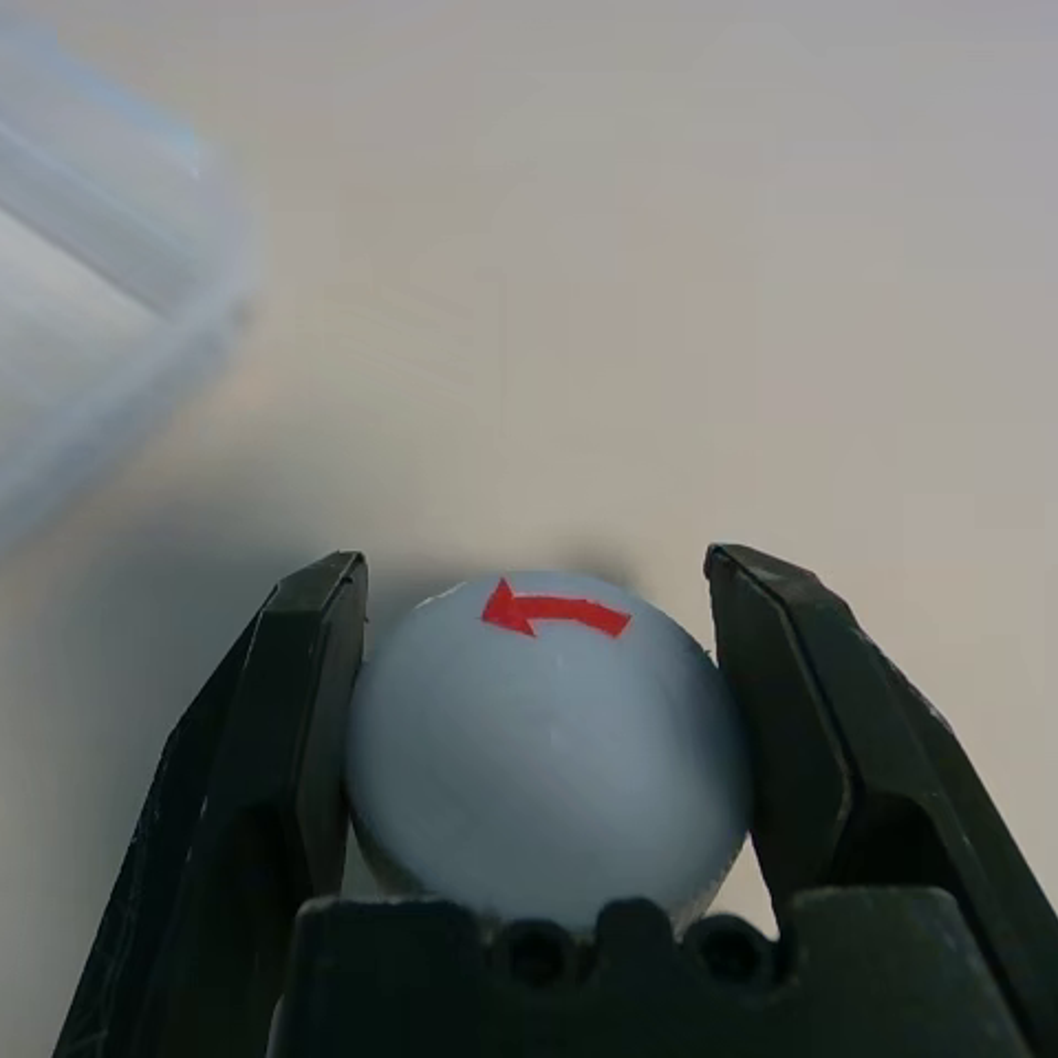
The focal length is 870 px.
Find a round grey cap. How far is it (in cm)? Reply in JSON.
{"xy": [547, 737], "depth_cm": 9.9}
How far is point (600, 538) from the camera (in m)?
0.158
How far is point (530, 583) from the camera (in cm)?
11.7
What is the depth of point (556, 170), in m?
0.214
